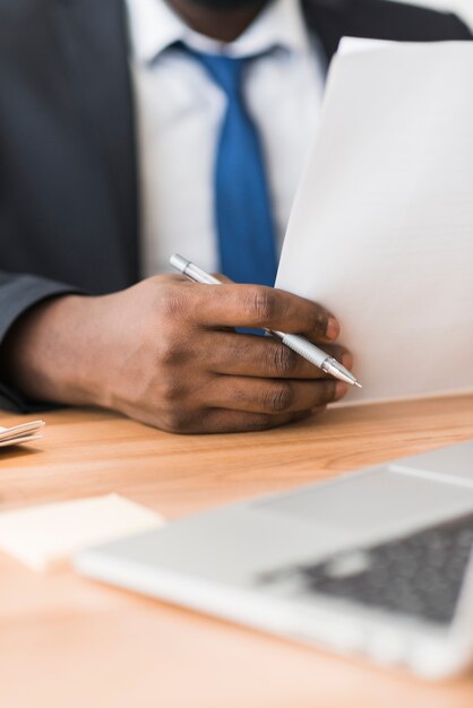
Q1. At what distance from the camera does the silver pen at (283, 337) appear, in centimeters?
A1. It's roughly 86.4 cm from the lens.

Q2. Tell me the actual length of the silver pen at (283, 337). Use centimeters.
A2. That's around 13.2 cm.

